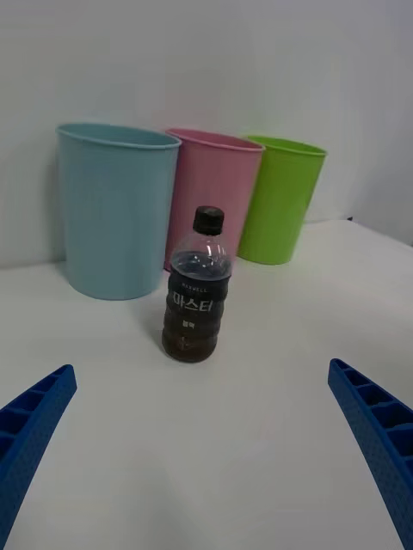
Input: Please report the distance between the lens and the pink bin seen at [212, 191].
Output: about 51.4 centimetres
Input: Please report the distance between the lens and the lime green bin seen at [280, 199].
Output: about 62.0 centimetres
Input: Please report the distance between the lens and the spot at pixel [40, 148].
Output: about 47.9 centimetres
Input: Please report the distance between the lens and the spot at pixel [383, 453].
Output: about 10.1 centimetres
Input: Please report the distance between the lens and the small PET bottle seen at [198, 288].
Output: about 35.3 centimetres
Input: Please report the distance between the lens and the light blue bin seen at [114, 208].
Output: about 43.1 centimetres
